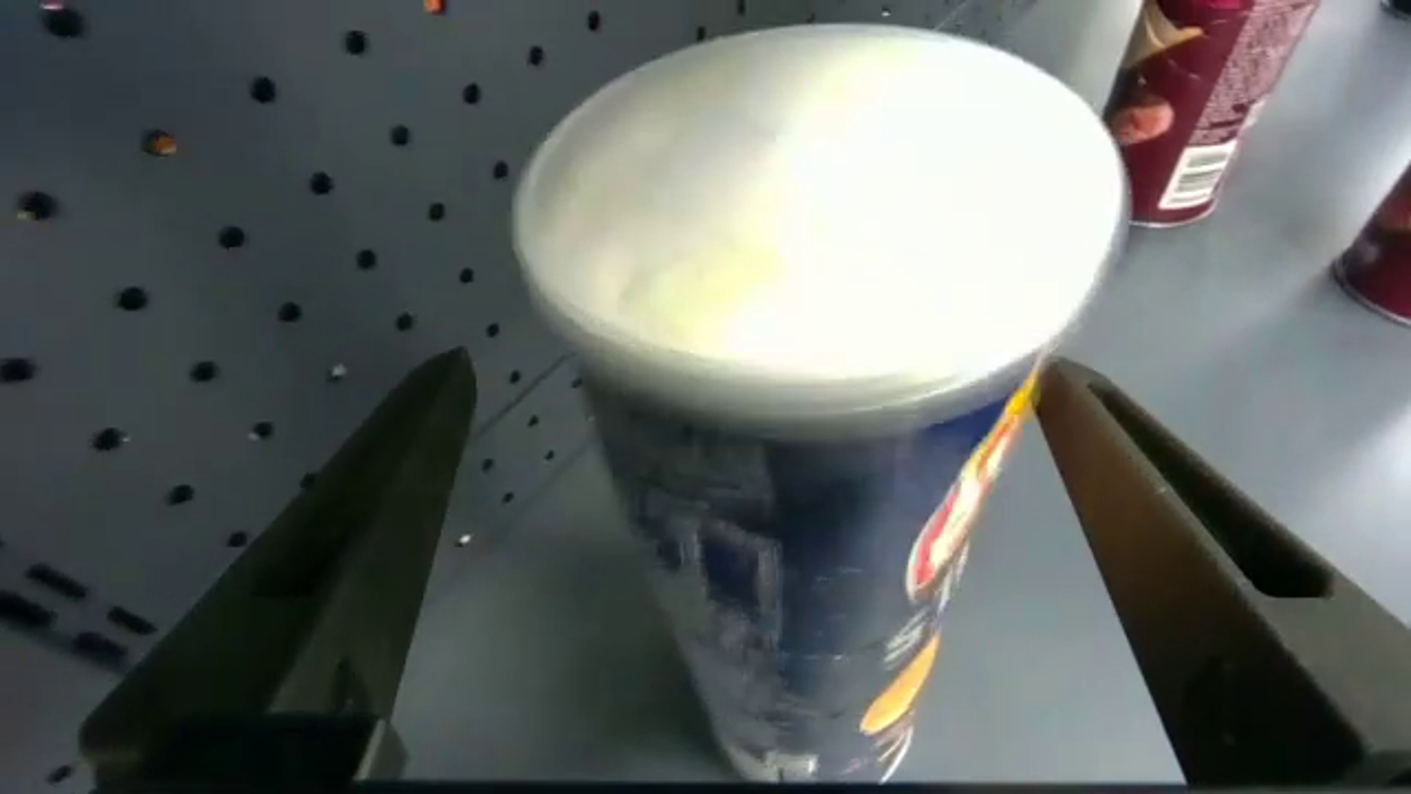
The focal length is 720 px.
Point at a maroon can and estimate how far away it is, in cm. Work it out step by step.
Position in the image: (1213, 45)
Edges: (1123, 58), (1250, 124)
Apparent size = √((1250 − 1123)² + (124 − 58)²) = 143 px
Real size ≈ 6.4 cm
Distance = focal length × real size ÷ apparent size = 720 × 6.4 ÷ 143 = 32.2 cm
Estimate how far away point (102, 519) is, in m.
0.192
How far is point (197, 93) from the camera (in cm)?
16.6
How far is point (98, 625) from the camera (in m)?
0.203
